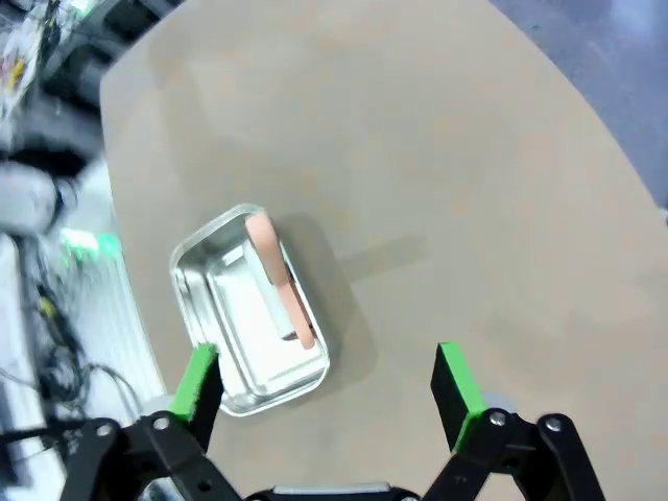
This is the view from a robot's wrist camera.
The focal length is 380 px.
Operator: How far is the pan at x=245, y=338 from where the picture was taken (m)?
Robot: The pan at x=245, y=338 sits about 0.40 m away.
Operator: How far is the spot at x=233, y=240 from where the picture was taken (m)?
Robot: The spot at x=233, y=240 sits about 0.40 m away.
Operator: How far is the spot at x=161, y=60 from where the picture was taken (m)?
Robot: The spot at x=161, y=60 sits about 0.53 m away.
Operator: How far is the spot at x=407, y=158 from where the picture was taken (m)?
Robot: The spot at x=407, y=158 sits about 0.37 m away.
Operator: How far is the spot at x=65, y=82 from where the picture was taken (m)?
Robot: The spot at x=65, y=82 sits about 1.35 m away.
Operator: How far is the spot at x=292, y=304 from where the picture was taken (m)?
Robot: The spot at x=292, y=304 sits about 0.33 m away.
